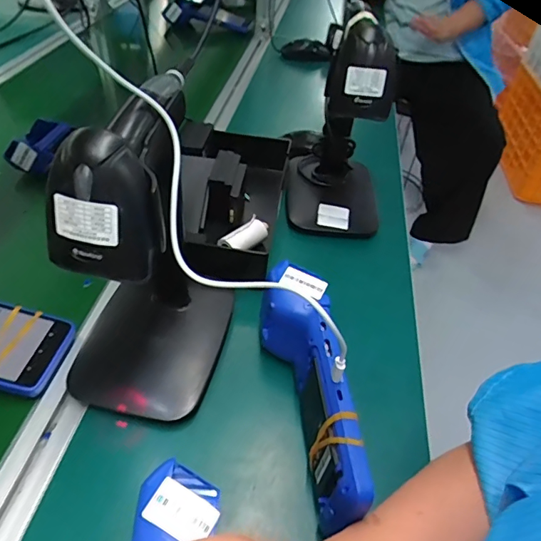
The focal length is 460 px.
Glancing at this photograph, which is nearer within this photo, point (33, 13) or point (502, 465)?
point (502, 465)

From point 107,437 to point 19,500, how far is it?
0.243ft

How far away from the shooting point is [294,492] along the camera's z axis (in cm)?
36.1

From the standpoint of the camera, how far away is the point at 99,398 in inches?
15.33

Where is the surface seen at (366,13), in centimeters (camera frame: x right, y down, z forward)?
(10.4, -27.7, 50.0)

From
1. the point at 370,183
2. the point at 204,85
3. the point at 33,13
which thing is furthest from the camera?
the point at 204,85

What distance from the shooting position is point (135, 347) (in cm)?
41.5

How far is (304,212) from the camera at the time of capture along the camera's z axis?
625 mm

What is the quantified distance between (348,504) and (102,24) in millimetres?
1311

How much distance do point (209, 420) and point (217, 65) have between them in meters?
1.26

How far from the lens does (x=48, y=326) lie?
436mm

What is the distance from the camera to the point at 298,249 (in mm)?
588

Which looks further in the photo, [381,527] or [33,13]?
[33,13]

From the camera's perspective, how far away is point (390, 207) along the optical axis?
64.2 cm

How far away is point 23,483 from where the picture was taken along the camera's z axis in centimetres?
35.6

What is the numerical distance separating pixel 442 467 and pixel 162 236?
0.885 ft

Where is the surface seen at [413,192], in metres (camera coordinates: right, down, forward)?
(0.684, -0.373, 2.225)

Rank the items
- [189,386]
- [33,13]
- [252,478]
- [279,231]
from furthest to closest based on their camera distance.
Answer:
[33,13] > [279,231] > [189,386] > [252,478]

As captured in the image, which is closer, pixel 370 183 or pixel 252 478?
pixel 252 478

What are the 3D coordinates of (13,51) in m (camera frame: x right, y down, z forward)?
(-0.664, -0.564, 1.191)

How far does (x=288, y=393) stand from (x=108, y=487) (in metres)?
0.17

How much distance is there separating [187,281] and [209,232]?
119 millimetres

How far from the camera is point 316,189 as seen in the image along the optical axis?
0.64 meters
